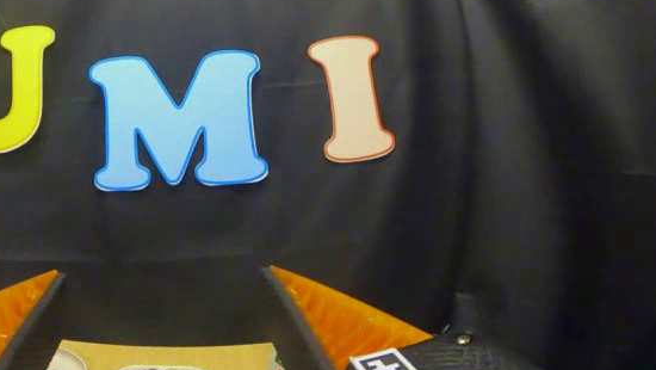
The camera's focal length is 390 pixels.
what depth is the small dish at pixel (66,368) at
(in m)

The camera is 0.501 m from the small dish at pixel (66,368).

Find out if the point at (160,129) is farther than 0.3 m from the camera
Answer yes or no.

Yes.

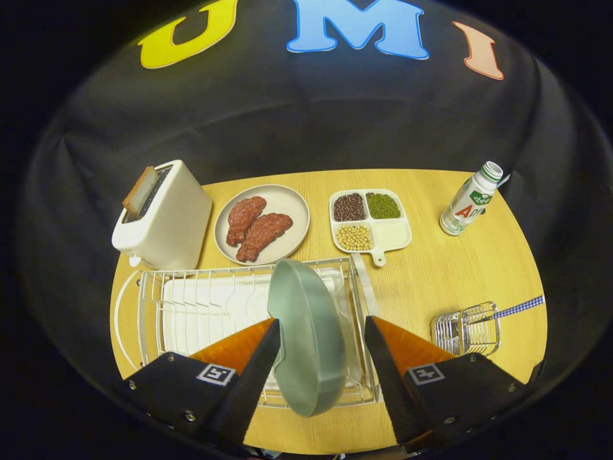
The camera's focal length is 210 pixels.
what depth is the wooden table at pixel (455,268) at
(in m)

The camera is 0.326 m from the wooden table at pixel (455,268).

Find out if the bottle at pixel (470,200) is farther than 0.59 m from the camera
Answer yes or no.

No.

